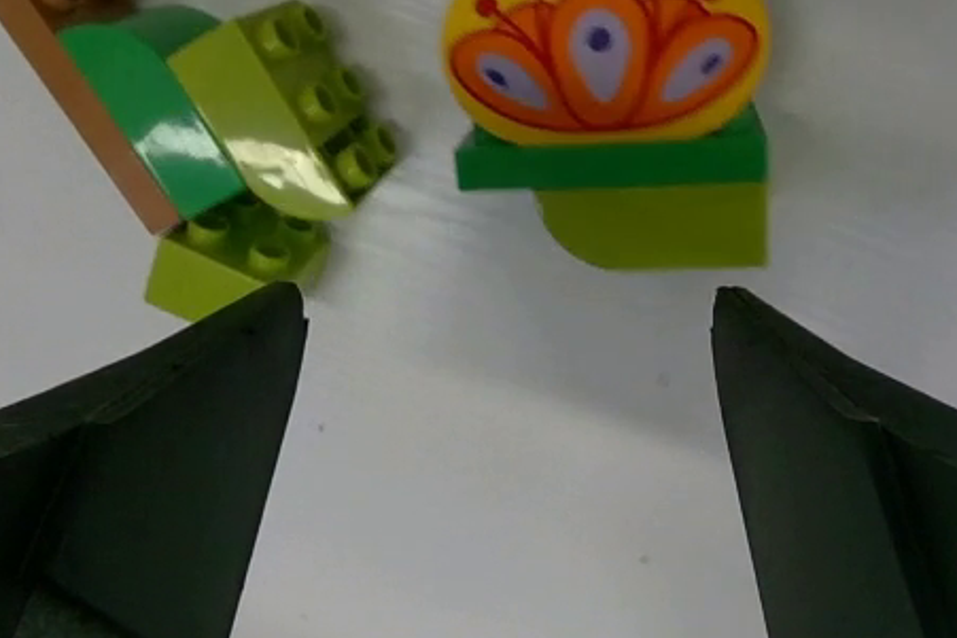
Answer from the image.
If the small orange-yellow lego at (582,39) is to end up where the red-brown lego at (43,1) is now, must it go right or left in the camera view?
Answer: left
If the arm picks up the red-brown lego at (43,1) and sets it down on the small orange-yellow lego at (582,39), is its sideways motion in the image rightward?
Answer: yes
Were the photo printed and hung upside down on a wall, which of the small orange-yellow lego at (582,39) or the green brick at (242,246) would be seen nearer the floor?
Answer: the small orange-yellow lego
